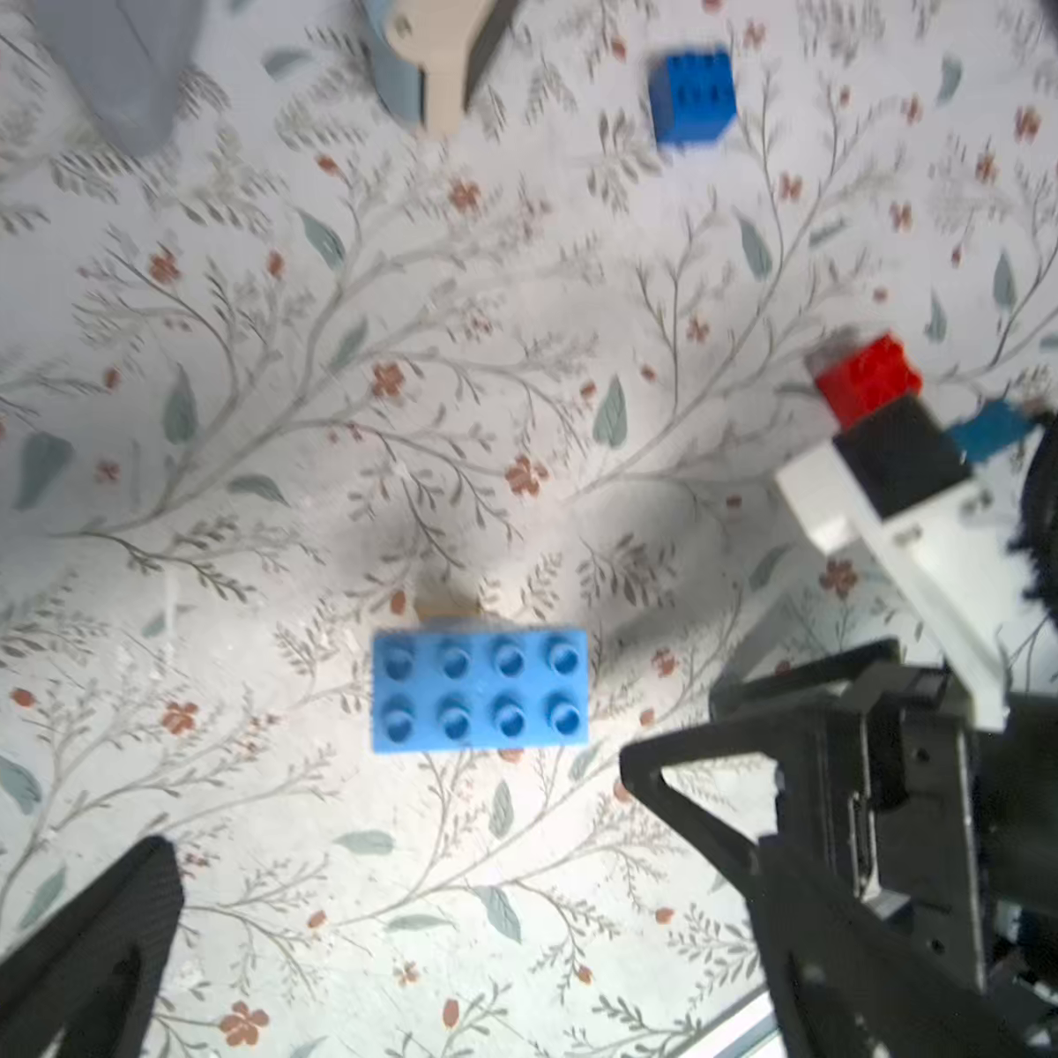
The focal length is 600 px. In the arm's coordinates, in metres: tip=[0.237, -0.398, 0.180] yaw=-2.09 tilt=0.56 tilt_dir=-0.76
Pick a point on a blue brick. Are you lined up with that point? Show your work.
Blue brick: pixel (462, 689)
Where the gripper would land: (422, 739)
Offset right in the picture ≈ 0.011 m
Offset up in the picture ≈ 0.013 m
Picture right, in the arm's axes = (cos(yaw), sin(yaw)) = (cos(-2.09), sin(-2.09)) = (-0.496, -0.868)
Picture up, in the arm's axes = (-sin(yaw), cos(yaw)) = (0.868, -0.496)
Move = offset right · picture right + offset up · picture up = 0.011 · (-0.496, -0.868) + 0.013 · (0.868, -0.496) = (0.006, -0.016) m
Goal = tip + move = (0.237, -0.398) + (0.006, -0.016) = (0.243, -0.414) m
Length of the move = √(0.006² + (-0.016)²) = 0.017 m
Lined up (within 0.02 m)? 0.017 < 0.02, so yes
